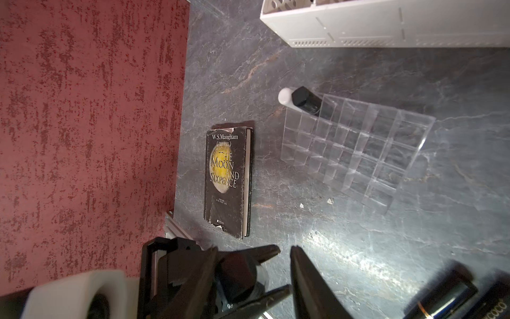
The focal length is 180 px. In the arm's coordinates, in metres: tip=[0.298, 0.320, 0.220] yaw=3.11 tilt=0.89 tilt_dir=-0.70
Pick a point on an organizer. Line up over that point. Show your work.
Organizer: at (356, 146)
Where the gripper would land: (359, 202)
Gap right in the picture ≈ 0.000 m
Gap up in the picture ≈ 0.070 m
Picture right, in the arm's axes = (cos(yaw), sin(yaw)) = (cos(3.11), sin(3.11)) = (-1.000, 0.032)
Picture up, in the arm's axes = (-sin(yaw), cos(yaw)) = (-0.032, -1.000)
Move = gap right * picture right + gap up * picture up = 0.000 * (-1.000, 0.032) + 0.070 * (-0.032, -1.000) = (-0.002, -0.070) m
Target = tip + move = (0.298, 0.320) + (-0.002, -0.070) = (0.296, 0.250) m
Length of the move = sqrt((-0.002)^2 + (-0.070)^2) = 0.070 m
Lined up before moving (within 0.02 m)? 0.070 >= 0.02, so no
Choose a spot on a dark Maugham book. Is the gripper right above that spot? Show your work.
Dark Maugham book: at (229, 143)
Where the gripper would land: (359, 202)
Gap right in the picture ≈ -0.245 m
Gap up in the picture ≈ 0.090 m
Picture right, in the arm's axes = (cos(yaw), sin(yaw)) = (cos(3.11), sin(3.11)) = (-1.000, 0.032)
Picture up, in the arm's axes = (-sin(yaw), cos(yaw)) = (-0.032, -1.000)
Move = gap right * picture right + gap up * picture up = -0.245 * (-1.000, 0.032) + 0.090 * (-0.032, -1.000) = (0.242, -0.098) m
Target = tip + move = (0.298, 0.320) + (0.242, -0.098) = (0.540, 0.222) m
Length of the move = sqrt(0.242^2 + (-0.098)^2) = 0.261 m
Lined up (within 0.02 m)? 0.261 >= 0.02, so no
